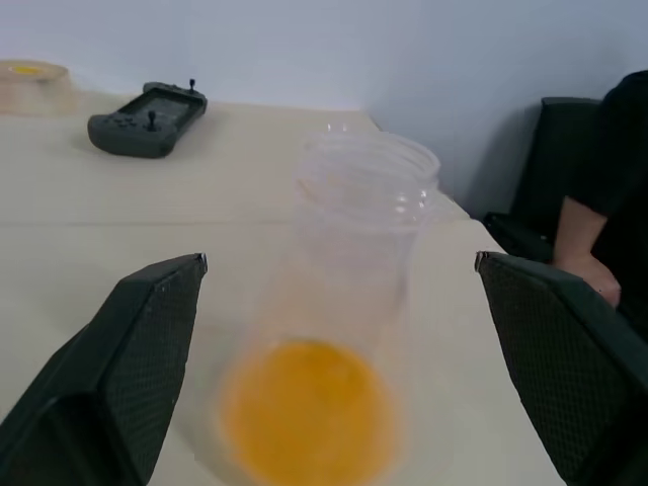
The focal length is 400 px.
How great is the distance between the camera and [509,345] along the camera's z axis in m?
0.084

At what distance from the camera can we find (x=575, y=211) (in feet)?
2.544

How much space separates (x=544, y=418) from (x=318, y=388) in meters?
0.181

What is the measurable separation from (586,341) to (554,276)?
0.017 m

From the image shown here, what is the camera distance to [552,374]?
70 mm

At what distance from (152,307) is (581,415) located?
74 mm

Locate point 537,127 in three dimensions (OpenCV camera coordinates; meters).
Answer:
(0.490, -0.248, 0.872)

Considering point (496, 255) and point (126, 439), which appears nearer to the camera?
point (126, 439)

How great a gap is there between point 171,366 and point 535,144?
3.227ft

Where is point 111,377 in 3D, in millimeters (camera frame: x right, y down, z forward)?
(-29, 20, 57)

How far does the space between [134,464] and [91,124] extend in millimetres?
506

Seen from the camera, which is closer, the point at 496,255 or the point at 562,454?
the point at 562,454

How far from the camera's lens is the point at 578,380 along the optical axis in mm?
64

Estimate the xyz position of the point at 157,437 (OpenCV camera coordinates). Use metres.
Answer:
(-0.028, 0.035, 0.070)

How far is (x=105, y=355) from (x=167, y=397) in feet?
0.068

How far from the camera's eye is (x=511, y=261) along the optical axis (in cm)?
8.9

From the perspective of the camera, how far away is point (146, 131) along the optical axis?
1.601 ft

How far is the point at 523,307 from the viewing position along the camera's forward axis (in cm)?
7.9

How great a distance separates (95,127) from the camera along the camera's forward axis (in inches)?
18.49

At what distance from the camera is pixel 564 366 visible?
0.067 meters
